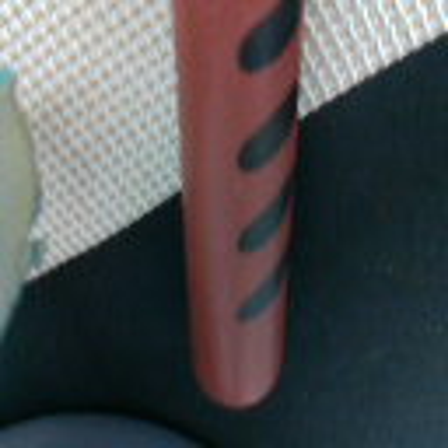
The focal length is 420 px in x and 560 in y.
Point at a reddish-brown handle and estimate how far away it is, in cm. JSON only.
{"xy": [239, 61], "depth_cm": 5.6}
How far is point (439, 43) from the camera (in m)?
0.07
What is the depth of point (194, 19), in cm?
5.6
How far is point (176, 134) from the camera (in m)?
0.08
